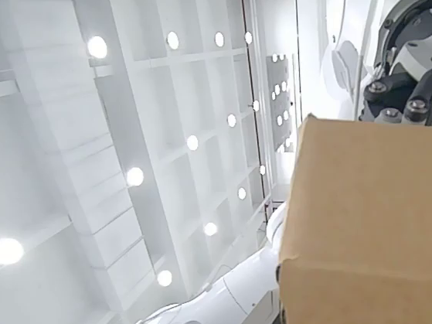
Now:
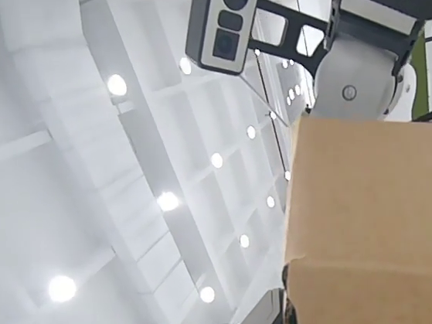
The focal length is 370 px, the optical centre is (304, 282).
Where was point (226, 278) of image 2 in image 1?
[187, 264]
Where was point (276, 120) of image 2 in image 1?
[258, 112]
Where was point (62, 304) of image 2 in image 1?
[6, 268]
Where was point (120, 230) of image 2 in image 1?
[80, 199]
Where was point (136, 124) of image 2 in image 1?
[112, 92]
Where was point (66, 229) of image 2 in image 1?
[20, 189]
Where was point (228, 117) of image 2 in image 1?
[210, 100]
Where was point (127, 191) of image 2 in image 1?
[93, 159]
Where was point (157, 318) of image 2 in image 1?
[107, 296]
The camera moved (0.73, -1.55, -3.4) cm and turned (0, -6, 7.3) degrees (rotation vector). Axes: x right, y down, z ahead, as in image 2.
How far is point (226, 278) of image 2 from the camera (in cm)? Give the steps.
In image 1: (187, 264)
Lens distortion: small
Corrected for the turn = (187, 264) rotated by (0, 6, -7.3) degrees = (227, 277)
Shift in x = 227 - 226 = 1 px, too small to triangulate
Depth: about 600.7 cm
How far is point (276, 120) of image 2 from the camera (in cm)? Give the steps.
In image 1: (258, 112)
Lens distortion: small
Corrected for the turn = (258, 112) rotated by (0, 6, -7.3) degrees = (276, 118)
Shift in y = 118 - 120 = -2 px, too small to triangulate
Depth: about 710.2 cm
